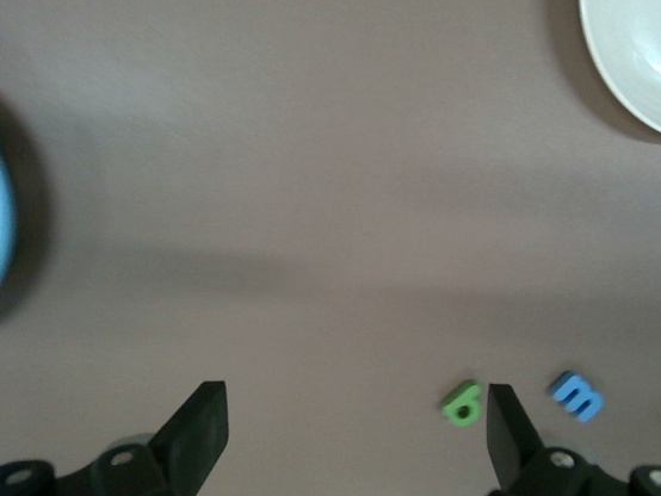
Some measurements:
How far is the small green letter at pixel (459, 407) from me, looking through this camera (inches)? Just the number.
13.5
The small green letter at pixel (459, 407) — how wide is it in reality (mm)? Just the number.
30
